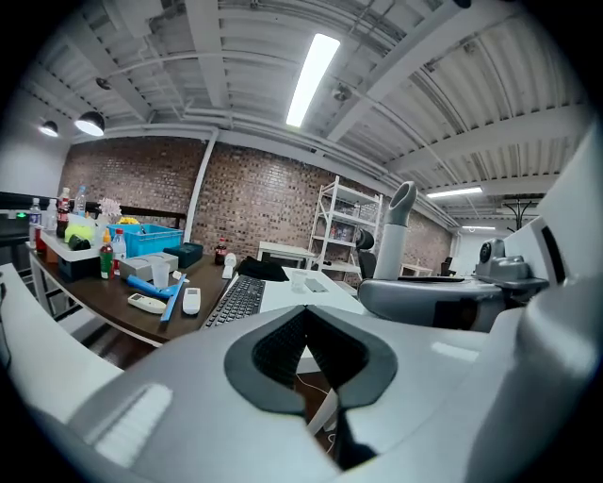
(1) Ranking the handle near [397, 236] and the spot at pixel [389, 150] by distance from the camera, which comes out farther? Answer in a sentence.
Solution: Comparing how far the handle near [397, 236] and the spot at pixel [389, 150] are from the camera, the farther is the spot at pixel [389, 150].
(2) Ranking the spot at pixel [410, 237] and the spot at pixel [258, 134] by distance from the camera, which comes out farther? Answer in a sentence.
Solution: Comparing how far the spot at pixel [410, 237] and the spot at pixel [258, 134] are from the camera, the farther is the spot at pixel [410, 237].
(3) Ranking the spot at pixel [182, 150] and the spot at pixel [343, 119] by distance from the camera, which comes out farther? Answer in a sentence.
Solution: Comparing how far the spot at pixel [182, 150] and the spot at pixel [343, 119] are from the camera, the farther is the spot at pixel [182, 150].
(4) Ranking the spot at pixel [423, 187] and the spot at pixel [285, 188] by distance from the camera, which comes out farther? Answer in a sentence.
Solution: Comparing how far the spot at pixel [423, 187] and the spot at pixel [285, 188] are from the camera, the farther is the spot at pixel [423, 187].
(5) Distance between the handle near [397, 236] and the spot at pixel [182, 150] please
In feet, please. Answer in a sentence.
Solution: The estimated distance from the spot at pixel [182, 150] to the handle near [397, 236] is 10.5 ft.
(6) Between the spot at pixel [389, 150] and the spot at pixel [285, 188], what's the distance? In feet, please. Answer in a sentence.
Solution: Going straight from the spot at pixel [389, 150] to the spot at pixel [285, 188] covers 7.3 ft.
